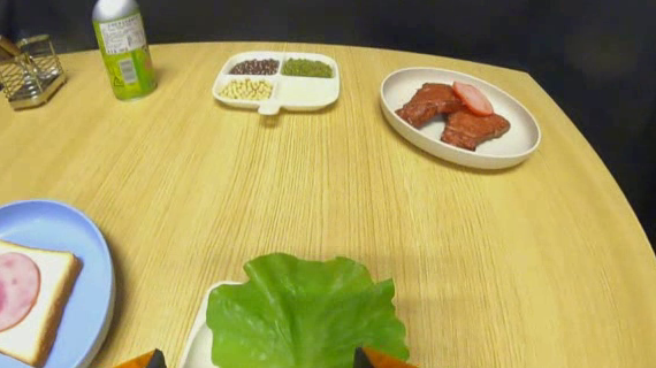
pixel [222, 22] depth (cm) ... 67.4
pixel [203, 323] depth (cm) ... 22.3
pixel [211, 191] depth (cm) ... 33.7
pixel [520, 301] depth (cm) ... 26.6
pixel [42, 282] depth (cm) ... 20.9
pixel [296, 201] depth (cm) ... 33.5
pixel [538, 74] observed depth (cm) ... 68.8
